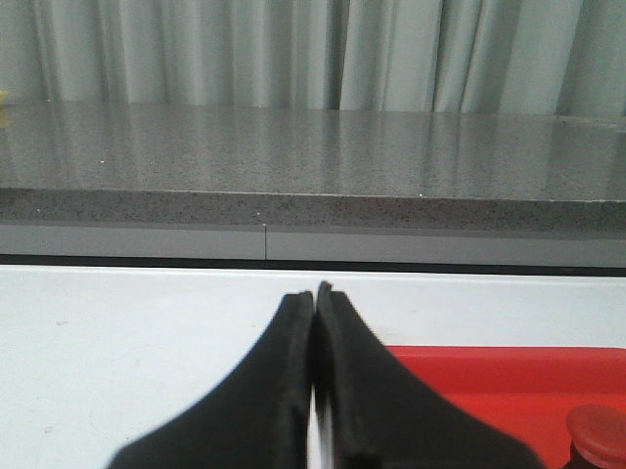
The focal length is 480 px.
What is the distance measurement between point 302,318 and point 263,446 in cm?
4.7

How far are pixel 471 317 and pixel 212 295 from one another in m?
0.272

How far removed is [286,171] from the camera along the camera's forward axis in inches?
24.65

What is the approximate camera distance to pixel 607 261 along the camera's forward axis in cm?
57.2

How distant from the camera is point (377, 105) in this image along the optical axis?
1.132 m

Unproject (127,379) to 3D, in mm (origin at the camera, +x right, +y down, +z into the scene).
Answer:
(-152, 136, 394)

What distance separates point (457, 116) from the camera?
1068 mm

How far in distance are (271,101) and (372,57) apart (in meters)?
0.250

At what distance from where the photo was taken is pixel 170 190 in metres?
0.542

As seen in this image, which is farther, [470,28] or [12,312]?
[470,28]

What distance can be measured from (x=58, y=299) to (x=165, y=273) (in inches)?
4.39

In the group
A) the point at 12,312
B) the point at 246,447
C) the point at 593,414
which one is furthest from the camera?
the point at 12,312

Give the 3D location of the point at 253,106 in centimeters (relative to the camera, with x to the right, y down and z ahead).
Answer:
(-14.1, -25.1, 112.5)

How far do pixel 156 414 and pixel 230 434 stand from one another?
0.336 metres

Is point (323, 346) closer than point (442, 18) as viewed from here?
Yes

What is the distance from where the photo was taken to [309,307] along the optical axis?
4.55 inches

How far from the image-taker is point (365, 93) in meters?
1.114

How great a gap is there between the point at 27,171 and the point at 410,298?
487 millimetres

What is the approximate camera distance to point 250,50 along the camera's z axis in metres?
1.078

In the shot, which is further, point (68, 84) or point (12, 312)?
point (68, 84)

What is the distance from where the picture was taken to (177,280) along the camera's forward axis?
1.790 ft

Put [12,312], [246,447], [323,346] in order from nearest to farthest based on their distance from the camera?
[246,447] < [323,346] < [12,312]

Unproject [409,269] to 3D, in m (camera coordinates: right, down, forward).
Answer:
(0.117, 0.069, 0.587)
